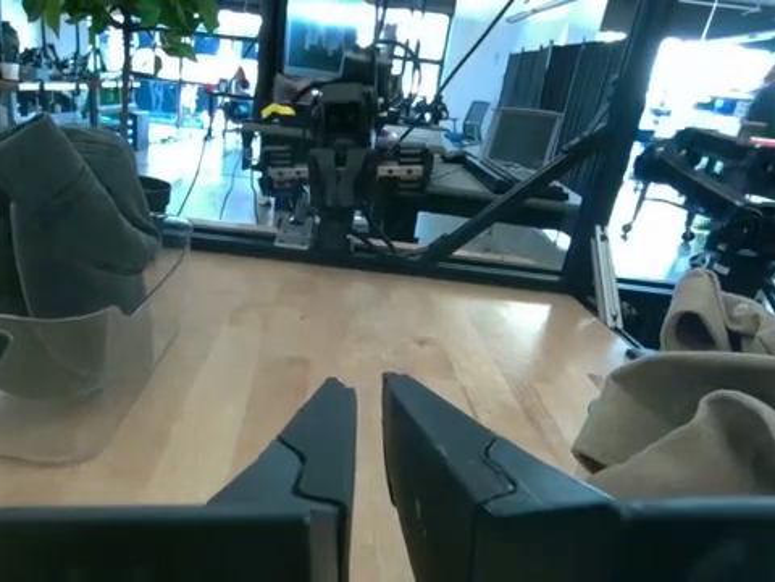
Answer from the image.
how far away is the tan hat at (714, 403) from the camera in this shot
(Unit: metres)
0.162 m
Estimate how far the tan hat at (714, 403) sits to the left or right of the gripper tips. (Unit: metres)
0.115 m right
Measure the sideways offset of the dark grey hat at (20, 193) from the jaws. (Unit: metres)
0.193 m left
